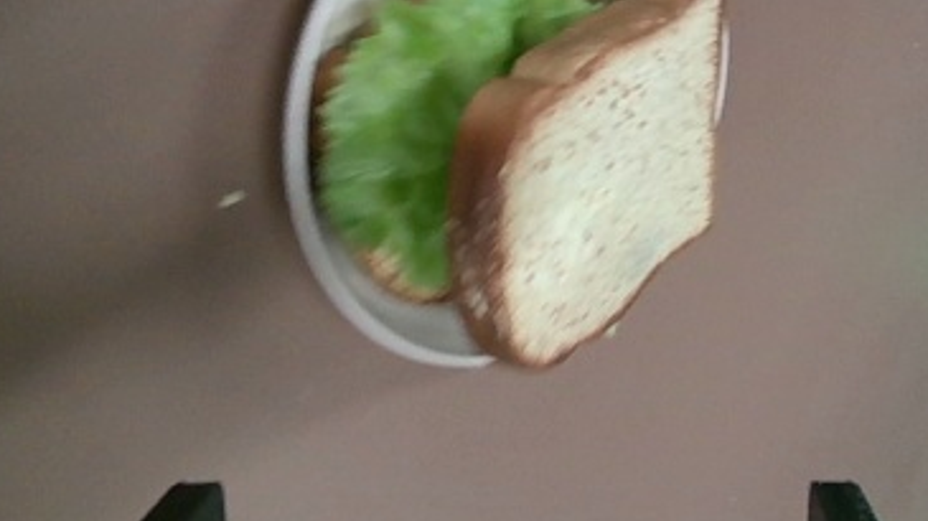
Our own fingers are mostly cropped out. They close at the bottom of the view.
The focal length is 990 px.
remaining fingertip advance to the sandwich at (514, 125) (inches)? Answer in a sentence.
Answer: The along-axis distance from the fingertips to the sandwich at (514, 125) works out to 5.2 inches.
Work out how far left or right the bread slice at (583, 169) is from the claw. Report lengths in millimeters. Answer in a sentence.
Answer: The arm's lateral step to align the jaws with the bread slice at (583, 169) is 10 millimeters to the right.
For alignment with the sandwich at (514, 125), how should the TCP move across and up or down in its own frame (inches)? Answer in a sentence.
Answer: Aligning the claw with the sandwich at (514, 125) in the gripper's own frame takes 0.4 inches to the left and 2.1 inches up.
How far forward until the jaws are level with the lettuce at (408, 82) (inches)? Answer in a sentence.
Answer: The approach-axis offset between the TCP and the lettuce at (408, 82) is 6.1 inches.
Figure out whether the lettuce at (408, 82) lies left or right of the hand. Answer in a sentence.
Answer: Aligning the TCP with the lettuce at (408, 82) requires a shift to the left.
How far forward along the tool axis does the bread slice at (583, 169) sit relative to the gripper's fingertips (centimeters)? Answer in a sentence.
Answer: In the pointing direction, the distance still to close between the jaws and the bread slice at (583, 169) is 15.9 centimeters.
